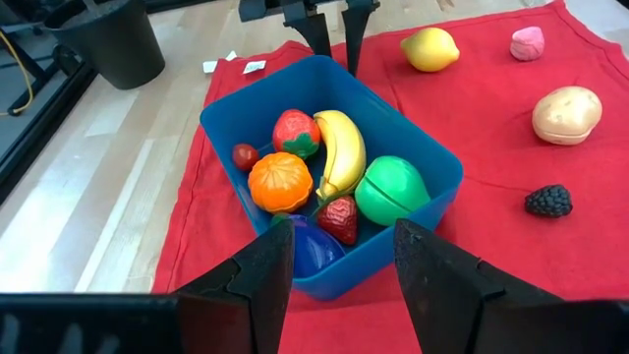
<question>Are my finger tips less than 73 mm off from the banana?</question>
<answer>No</answer>
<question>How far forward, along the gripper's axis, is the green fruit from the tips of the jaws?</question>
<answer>Approx. 100 mm.</answer>
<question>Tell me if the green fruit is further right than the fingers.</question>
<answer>Yes</answer>
